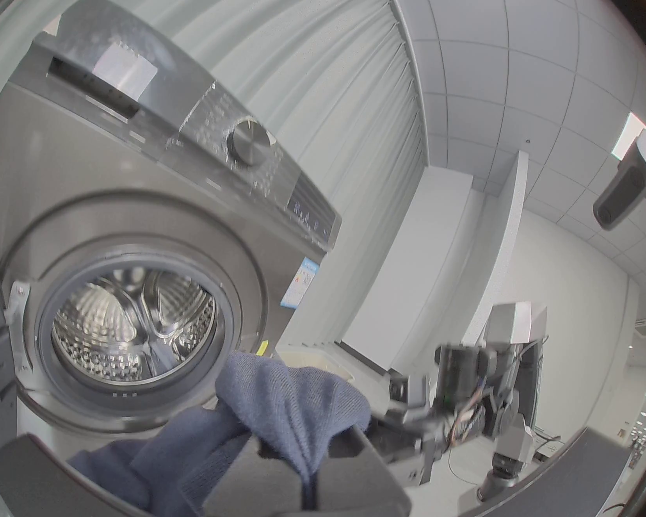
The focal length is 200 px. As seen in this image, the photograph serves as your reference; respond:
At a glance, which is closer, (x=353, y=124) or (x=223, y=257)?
(x=223, y=257)

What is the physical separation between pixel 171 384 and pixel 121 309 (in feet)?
0.861

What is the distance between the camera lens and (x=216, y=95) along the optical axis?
18.1 cm

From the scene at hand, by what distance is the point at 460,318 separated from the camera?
209.9cm

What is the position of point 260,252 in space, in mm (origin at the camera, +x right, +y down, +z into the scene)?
(-102, -11, 322)

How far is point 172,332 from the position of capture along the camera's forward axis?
49.2cm

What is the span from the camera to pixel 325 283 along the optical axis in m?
1.634

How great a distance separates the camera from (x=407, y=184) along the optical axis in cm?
235.1

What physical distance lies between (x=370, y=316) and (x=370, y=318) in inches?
0.79

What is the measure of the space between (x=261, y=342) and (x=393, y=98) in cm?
205.3

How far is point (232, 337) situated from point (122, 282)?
338 mm

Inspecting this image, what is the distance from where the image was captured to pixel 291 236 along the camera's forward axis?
0.364m

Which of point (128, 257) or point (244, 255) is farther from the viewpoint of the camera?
point (244, 255)

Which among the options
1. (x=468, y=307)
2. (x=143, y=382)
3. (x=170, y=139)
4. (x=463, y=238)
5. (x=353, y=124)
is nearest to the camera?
(x=170, y=139)

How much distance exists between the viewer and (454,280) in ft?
7.790

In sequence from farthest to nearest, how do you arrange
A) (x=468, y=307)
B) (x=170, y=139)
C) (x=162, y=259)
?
(x=468, y=307) > (x=162, y=259) > (x=170, y=139)

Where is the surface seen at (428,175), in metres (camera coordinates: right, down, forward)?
(1.530, -1.197, 2.676)

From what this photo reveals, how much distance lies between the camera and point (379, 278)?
252.4 centimetres

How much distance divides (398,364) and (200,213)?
8.924 feet

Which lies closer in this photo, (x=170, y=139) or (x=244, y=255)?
(x=170, y=139)

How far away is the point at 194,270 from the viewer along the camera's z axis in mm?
245

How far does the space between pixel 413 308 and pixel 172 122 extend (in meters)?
2.576

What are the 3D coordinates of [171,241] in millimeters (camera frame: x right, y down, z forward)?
(-189, -24, 213)
